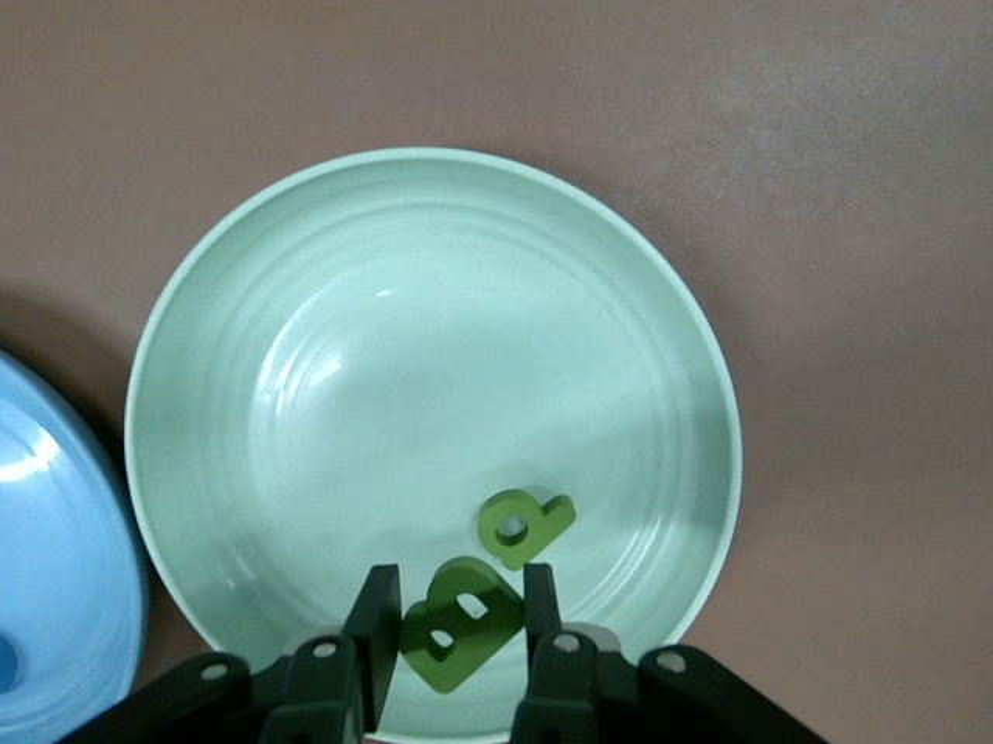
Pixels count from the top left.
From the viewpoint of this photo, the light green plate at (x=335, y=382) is two hundred thirteen millimetres away.
